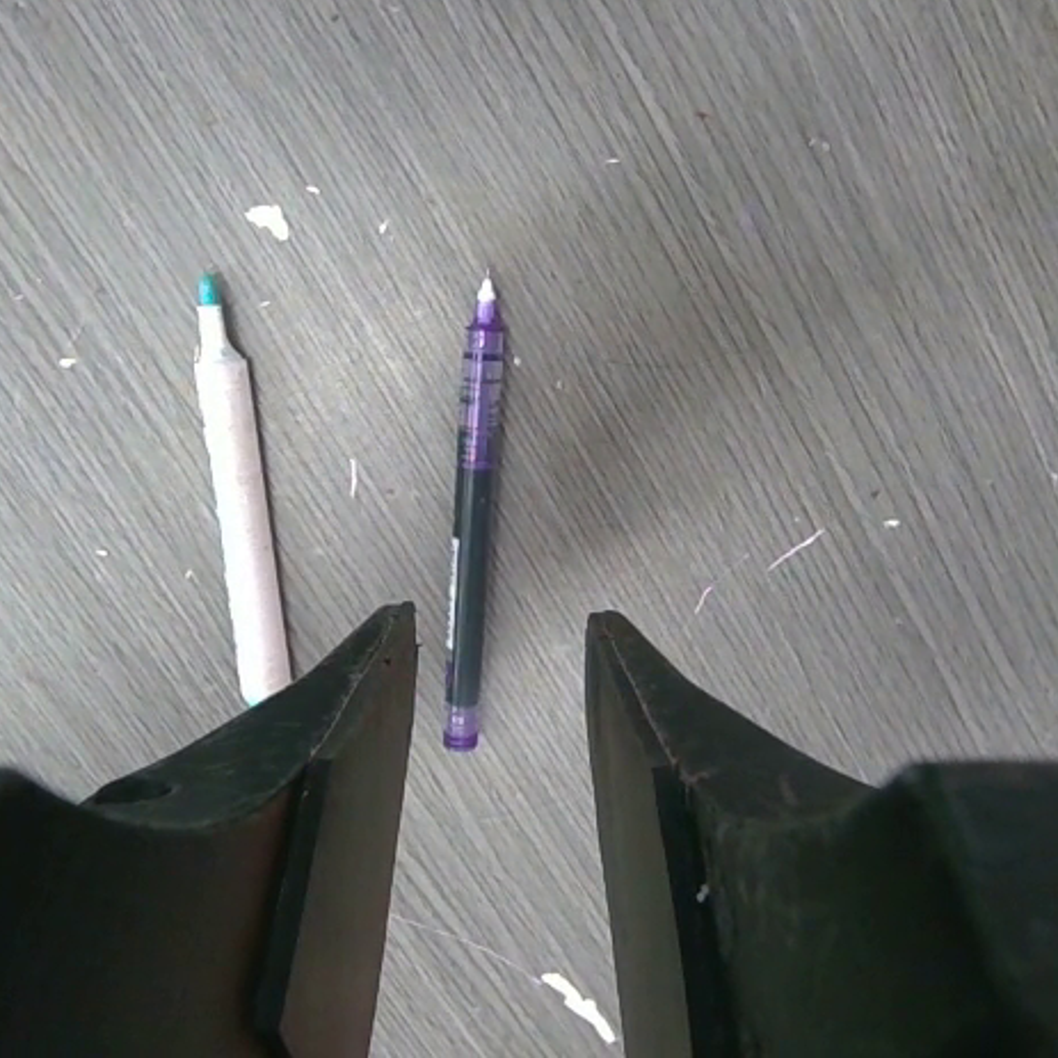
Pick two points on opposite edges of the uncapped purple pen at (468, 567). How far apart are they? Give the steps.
Physical size ≈ 12.1 cm
Endpoints: (455, 750), (491, 279)
Apparent size = √((491 − 455)² + (750 − 279)²) = 472 px
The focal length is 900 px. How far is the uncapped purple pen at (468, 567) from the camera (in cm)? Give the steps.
Depth = focal length × physical size / apparent size = 900 × 12.1 / 472 = 23.1 cm
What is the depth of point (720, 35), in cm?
20.2
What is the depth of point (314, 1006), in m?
0.075
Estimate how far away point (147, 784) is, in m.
0.076
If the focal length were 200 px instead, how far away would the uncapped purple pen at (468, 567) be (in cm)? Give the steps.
Depth = focal length × physical size / apparent size = 200 × 12.1 / 472 = 5.1 cm
